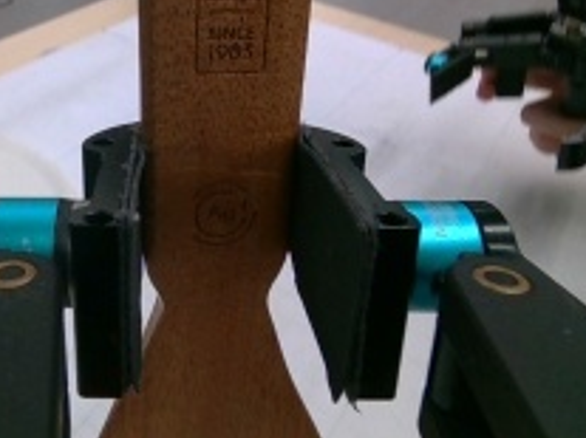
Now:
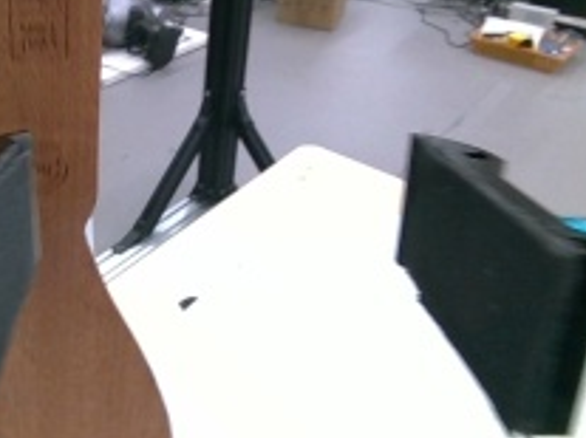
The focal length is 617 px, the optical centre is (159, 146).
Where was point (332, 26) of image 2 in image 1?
out of view
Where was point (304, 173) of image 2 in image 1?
out of view
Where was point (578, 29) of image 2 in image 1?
out of view
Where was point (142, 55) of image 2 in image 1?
out of view
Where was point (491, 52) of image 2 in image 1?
out of view
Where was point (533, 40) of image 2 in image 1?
out of view
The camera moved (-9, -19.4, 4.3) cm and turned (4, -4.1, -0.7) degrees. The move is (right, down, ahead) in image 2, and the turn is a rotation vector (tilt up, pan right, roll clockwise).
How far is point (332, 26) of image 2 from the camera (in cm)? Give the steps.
In image 1: out of view, so can't triangulate
Depth ≈ 304.8 cm
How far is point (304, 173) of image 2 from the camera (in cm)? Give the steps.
In image 1: out of view, so can't triangulate
Depth ≈ 76.3 cm
